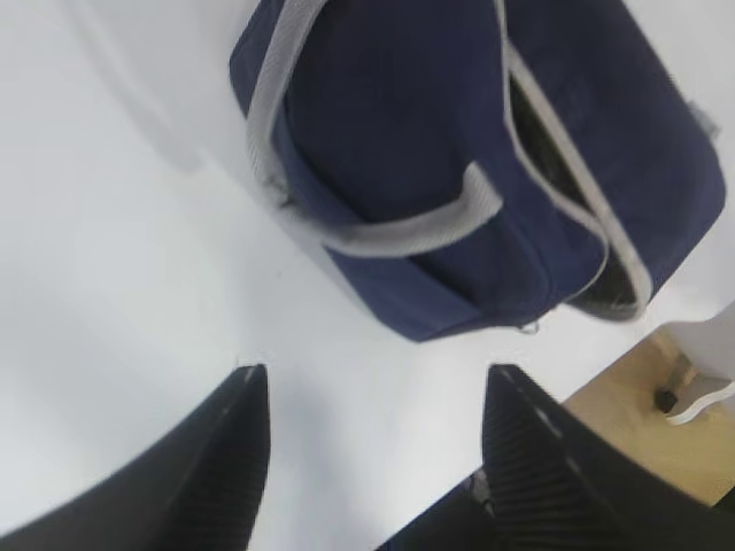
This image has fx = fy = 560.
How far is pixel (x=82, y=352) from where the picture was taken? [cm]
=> About 35.7 cm.
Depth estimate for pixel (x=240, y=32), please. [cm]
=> About 40.4 cm.
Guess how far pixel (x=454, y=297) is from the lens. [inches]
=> About 10.9 in.
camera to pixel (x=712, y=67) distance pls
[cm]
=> About 55.4 cm.
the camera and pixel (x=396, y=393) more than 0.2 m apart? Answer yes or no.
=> Yes.
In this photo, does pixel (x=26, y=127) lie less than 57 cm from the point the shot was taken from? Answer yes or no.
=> Yes.
